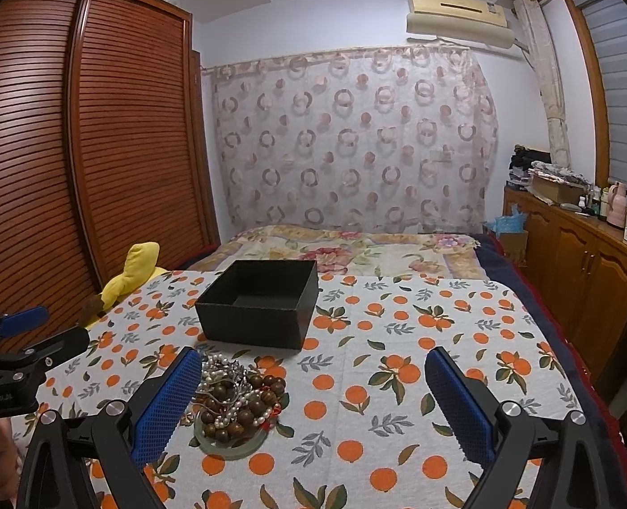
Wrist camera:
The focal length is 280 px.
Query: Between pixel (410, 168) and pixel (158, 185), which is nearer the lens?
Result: pixel (158, 185)
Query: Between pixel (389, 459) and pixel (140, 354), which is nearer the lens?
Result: pixel (389, 459)
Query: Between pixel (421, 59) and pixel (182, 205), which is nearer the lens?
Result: pixel (182, 205)
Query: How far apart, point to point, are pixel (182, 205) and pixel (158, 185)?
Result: 0.6 ft
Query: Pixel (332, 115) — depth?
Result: 6.4 ft
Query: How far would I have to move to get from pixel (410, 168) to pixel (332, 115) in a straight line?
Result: 2.4 ft
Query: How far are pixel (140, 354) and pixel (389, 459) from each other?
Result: 1.0 ft
